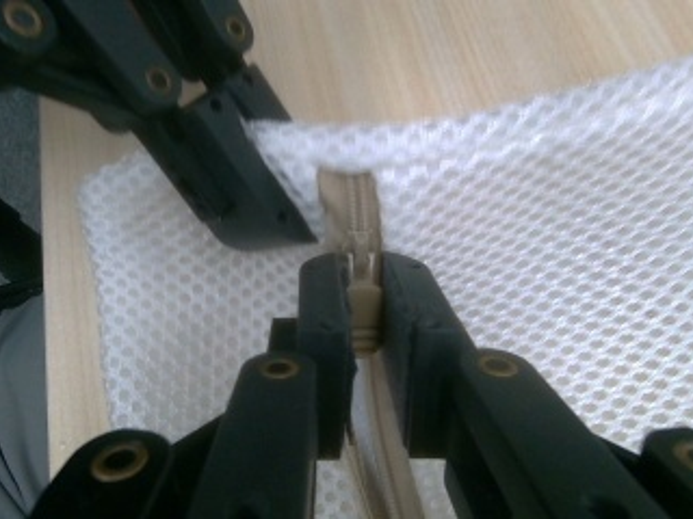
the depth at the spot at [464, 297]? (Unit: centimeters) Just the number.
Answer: 13.2
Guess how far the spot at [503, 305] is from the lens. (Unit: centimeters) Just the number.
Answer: 13.0
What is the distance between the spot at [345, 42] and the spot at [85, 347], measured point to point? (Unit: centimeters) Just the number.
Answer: 13.1
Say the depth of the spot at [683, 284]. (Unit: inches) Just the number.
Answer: 5.0
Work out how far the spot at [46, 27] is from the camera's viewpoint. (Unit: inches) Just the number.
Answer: 3.3
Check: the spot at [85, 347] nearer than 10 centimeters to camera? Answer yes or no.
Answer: No
